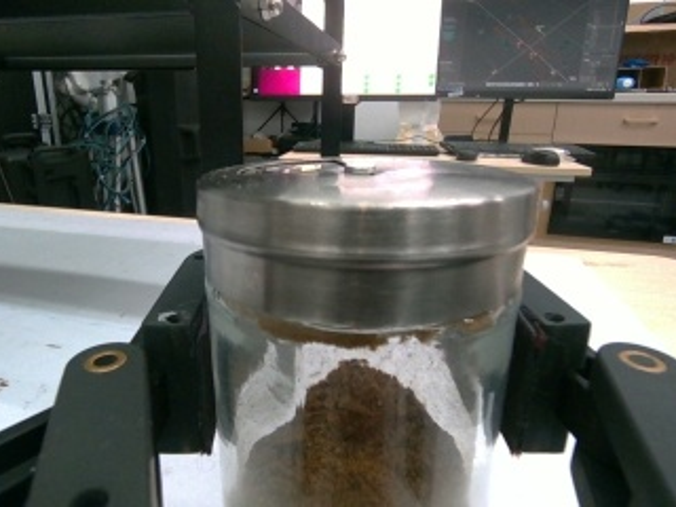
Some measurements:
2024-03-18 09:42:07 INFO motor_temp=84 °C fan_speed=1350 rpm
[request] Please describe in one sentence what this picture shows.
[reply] A black robotic gripper holds a glass jar with a metal lid and brown contents above a white surface, with desks and monitors in the background.
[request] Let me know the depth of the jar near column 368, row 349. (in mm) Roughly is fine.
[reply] Around 51 mm
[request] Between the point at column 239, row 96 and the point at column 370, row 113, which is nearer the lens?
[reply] The point at column 239, row 96
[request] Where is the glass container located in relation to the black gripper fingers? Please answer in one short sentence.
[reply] The glass container is between the two black gripper fingers.
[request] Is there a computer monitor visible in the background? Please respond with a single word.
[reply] Yes
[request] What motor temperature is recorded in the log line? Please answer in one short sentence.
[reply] The recorded motor temperature is 84 °C.
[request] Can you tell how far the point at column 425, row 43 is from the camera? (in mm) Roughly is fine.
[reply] Around 1423 mm
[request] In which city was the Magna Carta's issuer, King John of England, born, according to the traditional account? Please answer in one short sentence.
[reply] According to the traditional account, King John was born in Oxford.
